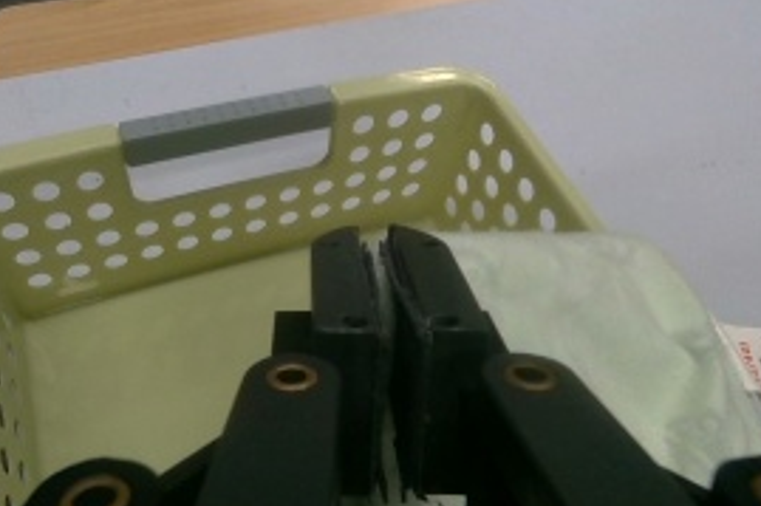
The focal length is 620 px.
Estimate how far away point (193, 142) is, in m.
0.221
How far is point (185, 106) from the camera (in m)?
0.335
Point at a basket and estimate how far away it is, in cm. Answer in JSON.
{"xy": [100, 292], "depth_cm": 26.0}
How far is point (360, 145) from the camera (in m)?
0.253
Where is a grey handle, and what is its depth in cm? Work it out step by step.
Pixel: (196, 131)
Edges: (121, 145), (332, 103)
Span in pixels = sqrt((332 - 121)**2 + (145 - 103)**2) = 215 px
Physical span ~ 7.8 cm
Distance from the camera = focal length * physical span / span in pixels = 620 * 7.8 / 215 = 22.5 cm
